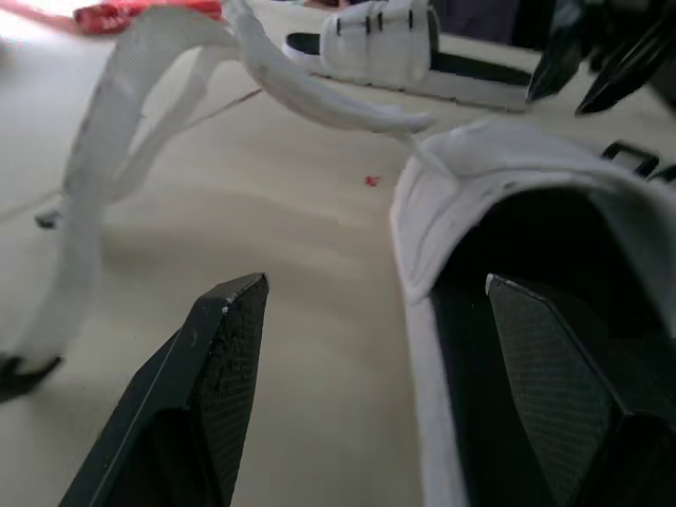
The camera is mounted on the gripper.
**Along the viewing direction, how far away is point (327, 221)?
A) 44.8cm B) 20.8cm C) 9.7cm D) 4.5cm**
B

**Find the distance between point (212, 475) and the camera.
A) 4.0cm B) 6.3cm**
B

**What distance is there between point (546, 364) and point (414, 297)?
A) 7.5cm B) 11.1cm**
A

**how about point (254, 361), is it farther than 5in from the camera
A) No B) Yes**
A

